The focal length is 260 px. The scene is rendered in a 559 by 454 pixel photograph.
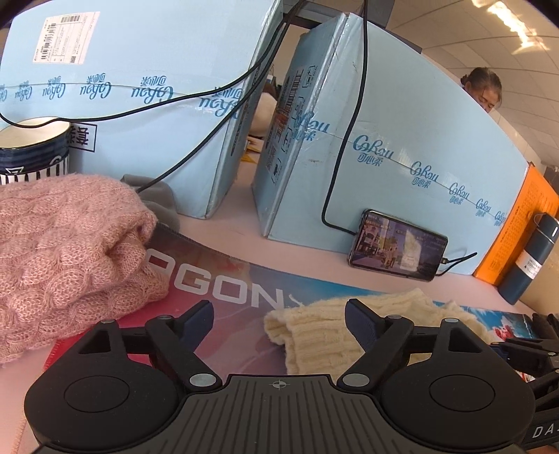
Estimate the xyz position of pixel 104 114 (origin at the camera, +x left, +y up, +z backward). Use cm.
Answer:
(21.1, 15.2, -23.2)

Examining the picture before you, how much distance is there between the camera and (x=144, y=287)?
0.160m

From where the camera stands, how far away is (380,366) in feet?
0.213

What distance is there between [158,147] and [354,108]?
0.713 feet

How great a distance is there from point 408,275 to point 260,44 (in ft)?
1.149

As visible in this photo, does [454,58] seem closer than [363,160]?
No

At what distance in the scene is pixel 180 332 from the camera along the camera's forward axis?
0.100 m

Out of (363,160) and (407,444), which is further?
(363,160)

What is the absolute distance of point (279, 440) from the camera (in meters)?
0.041

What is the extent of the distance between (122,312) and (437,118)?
381 millimetres

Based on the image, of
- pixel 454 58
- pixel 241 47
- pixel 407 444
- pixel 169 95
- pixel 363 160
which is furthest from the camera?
pixel 454 58

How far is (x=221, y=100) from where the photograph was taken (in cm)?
23.3

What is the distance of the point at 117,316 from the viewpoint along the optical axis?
14.4cm

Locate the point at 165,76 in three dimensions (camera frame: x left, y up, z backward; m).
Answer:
(0.123, 0.175, -0.217)

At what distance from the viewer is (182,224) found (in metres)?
0.284

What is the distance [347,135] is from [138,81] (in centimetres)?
24.1

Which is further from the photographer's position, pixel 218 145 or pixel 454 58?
pixel 454 58

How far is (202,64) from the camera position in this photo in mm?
213

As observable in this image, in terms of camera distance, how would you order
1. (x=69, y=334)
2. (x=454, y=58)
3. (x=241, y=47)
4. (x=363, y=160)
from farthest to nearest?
(x=454, y=58) > (x=363, y=160) > (x=241, y=47) > (x=69, y=334)

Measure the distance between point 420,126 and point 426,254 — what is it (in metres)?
0.183

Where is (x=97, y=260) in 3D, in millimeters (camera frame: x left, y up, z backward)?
(99, -11, -115)

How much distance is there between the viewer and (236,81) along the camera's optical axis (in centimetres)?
21.5

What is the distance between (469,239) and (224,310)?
0.435m
